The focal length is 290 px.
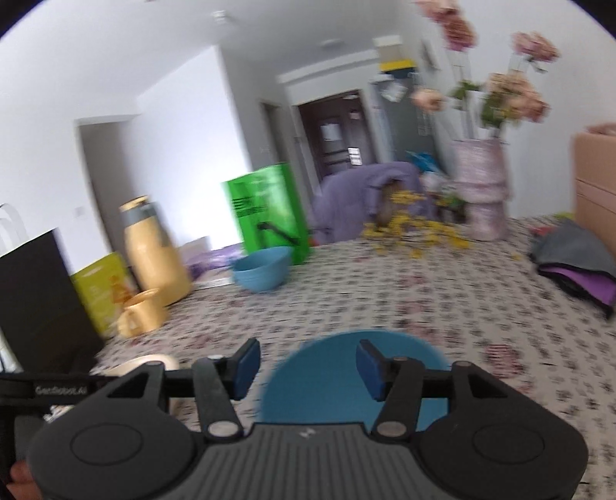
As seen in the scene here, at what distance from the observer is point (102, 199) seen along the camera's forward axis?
11.823 ft

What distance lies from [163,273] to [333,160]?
4.70m

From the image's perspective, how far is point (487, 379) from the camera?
0.07 meters

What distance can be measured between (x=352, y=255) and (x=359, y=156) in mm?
4533

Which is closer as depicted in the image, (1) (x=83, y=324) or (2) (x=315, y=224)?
(1) (x=83, y=324)

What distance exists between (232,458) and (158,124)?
3962 millimetres

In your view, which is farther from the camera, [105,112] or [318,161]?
[318,161]

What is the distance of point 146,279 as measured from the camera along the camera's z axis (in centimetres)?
72.9

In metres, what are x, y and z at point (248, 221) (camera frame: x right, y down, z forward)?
(-0.170, -0.157, 0.776)

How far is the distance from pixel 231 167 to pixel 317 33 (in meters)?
2.11

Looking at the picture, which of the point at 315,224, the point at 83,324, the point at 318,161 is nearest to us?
the point at 83,324

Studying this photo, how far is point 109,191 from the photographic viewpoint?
11.495ft

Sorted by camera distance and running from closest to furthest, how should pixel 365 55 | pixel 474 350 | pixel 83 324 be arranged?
1. pixel 474 350
2. pixel 83 324
3. pixel 365 55

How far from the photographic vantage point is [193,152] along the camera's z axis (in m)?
2.95

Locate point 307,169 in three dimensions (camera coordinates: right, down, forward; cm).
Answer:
(-4.5, -193.7, 488.9)

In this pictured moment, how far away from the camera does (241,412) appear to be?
1.053ft

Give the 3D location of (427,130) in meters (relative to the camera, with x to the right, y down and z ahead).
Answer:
(1.305, -1.631, 2.686)

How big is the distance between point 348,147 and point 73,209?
4.33 m

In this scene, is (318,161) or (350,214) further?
(318,161)

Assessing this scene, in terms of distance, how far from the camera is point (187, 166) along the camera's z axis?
3.04m

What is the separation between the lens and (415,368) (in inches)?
3.39

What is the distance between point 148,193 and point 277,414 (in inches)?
157.76

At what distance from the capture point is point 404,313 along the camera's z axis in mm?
432
